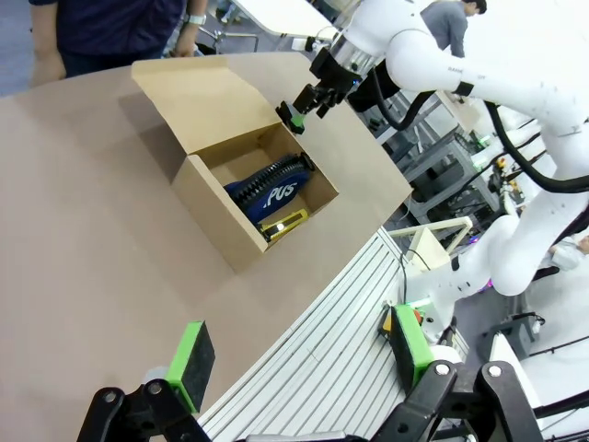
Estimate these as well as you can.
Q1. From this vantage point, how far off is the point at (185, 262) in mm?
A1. about 479 millimeters

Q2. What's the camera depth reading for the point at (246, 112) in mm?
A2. about 587 millimeters

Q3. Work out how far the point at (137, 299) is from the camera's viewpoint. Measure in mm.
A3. about 409 millimeters

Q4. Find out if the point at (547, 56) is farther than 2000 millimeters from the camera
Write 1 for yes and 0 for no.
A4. 1

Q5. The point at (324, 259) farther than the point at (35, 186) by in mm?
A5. about 276 millimeters

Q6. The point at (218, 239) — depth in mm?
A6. about 512 millimeters

